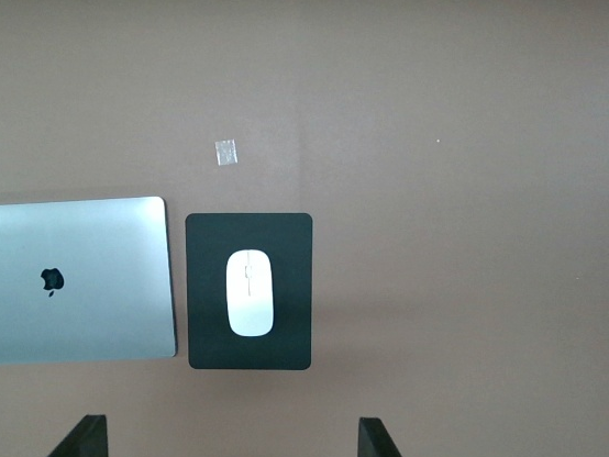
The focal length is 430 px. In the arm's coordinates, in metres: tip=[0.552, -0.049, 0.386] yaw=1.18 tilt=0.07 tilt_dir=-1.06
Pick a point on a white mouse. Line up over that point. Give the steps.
White mouse: at (248, 269)
Spot straight below the gripper: (265, 274)
Gap right in the picture ≈ -0.020 m
Gap up in the picture ≈ 0.007 m
Picture right, in the arm's axes = (cos(yaw), sin(yaw)) = (cos(1.18), sin(1.18)) = (0.381, 0.925)
Picture up, in the arm's axes = (-sin(yaw), cos(yaw)) = (-0.925, 0.381)
Move = gap right × picture right + gap up × picture up = -0.020 × (0.381, 0.925) + 0.007 × (-0.925, 0.381) = (-0.014, -0.016) m
New position = tip + move = (0.552, -0.049) + (-0.014, -0.016) = (0.538, -0.065) m
Length of the move = √((-0.014)² + (-0.016)²) = 0.021 m
Lined up already (within 0.02 m)? 0.021 ≥ 0.02, so no
